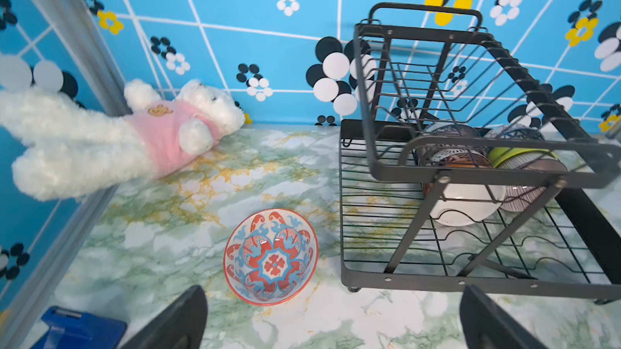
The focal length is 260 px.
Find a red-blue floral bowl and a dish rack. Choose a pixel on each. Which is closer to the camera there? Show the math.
Red-blue floral bowl: at (270, 257), depth ≈ 39.4 cm
Dish rack: at (552, 249), depth ≈ 43.3 cm
Depths: 39.4 < 43.3
Closer: red-blue floral bowl
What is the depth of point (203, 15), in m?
0.461
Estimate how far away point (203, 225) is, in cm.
42.6
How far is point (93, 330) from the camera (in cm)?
29.3
